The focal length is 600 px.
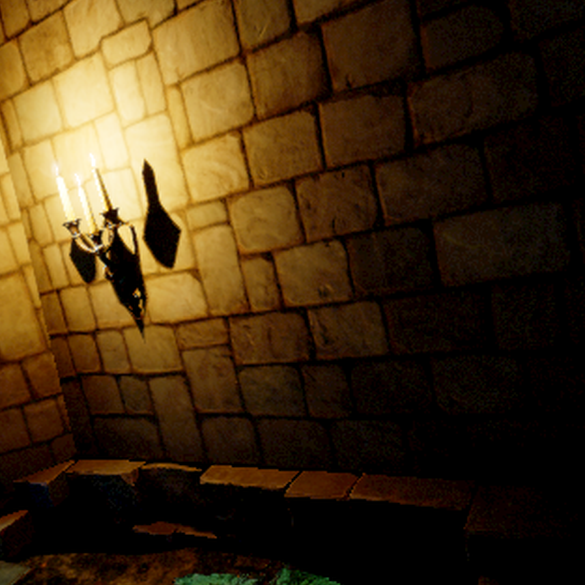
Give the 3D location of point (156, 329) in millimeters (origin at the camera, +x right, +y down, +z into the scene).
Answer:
(-899, 252, 3807)

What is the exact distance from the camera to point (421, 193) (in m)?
2.88

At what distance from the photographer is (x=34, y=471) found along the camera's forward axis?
437 centimetres

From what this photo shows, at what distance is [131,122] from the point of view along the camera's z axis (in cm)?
351

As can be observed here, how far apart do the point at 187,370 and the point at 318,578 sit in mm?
1445

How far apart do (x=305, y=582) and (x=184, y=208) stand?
89.4 inches

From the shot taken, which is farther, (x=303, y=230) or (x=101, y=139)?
(x=101, y=139)

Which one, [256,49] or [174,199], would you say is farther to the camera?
[174,199]

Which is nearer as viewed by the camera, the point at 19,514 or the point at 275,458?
the point at 275,458

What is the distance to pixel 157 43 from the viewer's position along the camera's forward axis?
330 cm

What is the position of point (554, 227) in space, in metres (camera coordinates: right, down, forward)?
(1.07, -0.26, 2.68)

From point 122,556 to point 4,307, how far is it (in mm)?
1969

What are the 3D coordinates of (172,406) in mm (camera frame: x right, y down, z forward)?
(-808, 770, 3896)

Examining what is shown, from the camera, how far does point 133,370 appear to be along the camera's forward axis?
13.1ft

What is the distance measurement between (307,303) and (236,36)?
4.69 ft

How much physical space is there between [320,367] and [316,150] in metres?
1.15

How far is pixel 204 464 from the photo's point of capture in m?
3.88

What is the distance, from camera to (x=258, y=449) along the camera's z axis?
3657mm

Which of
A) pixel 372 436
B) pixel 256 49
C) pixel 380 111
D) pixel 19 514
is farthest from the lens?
pixel 19 514

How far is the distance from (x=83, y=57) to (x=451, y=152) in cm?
226

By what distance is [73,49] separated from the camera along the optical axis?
3568 mm

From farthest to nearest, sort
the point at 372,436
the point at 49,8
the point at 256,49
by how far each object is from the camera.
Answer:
the point at 49,8 → the point at 372,436 → the point at 256,49

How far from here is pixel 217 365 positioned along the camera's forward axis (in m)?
3.65
